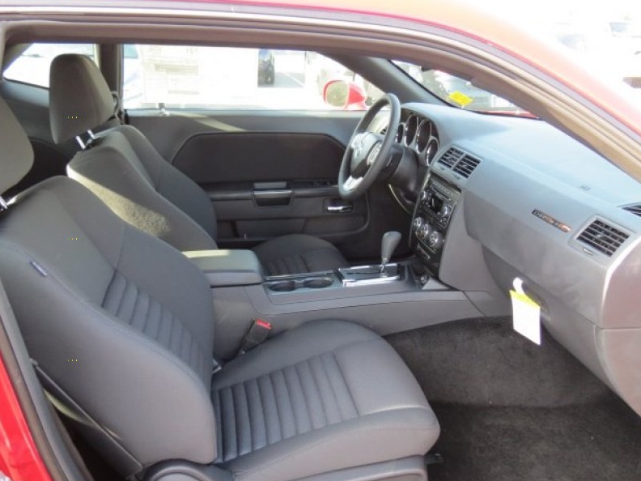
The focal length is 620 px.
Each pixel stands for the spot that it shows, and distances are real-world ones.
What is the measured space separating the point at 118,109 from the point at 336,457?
2342 mm

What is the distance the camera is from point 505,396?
7.15 ft

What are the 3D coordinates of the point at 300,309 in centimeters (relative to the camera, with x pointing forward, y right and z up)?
(202, -7, -23)

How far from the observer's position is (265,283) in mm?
2092

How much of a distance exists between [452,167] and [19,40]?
58.9 inches

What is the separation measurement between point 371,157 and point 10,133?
59.0 inches

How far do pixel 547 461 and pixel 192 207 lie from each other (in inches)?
67.9

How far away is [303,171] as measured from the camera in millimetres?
3370

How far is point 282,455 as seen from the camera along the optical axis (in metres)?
1.35

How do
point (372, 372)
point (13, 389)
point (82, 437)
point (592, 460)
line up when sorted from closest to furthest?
point (13, 389) → point (82, 437) → point (372, 372) → point (592, 460)

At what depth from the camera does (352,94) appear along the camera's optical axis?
335 centimetres

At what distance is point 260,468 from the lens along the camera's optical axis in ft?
4.37

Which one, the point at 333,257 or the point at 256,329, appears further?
the point at 333,257

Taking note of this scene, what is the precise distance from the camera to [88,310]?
1.15 metres

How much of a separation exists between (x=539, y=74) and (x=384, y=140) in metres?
1.33

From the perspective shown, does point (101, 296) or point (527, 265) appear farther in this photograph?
point (527, 265)

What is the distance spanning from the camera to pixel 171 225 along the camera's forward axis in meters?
2.24

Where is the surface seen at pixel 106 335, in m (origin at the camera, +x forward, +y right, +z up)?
(1.16, -0.40, -0.18)

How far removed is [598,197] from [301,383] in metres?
0.88

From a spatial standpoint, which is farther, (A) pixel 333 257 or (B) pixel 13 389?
(A) pixel 333 257

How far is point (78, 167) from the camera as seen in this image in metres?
2.16

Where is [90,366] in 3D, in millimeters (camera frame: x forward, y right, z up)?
(1156, -434, -237)

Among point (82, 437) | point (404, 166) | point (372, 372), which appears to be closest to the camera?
point (82, 437)
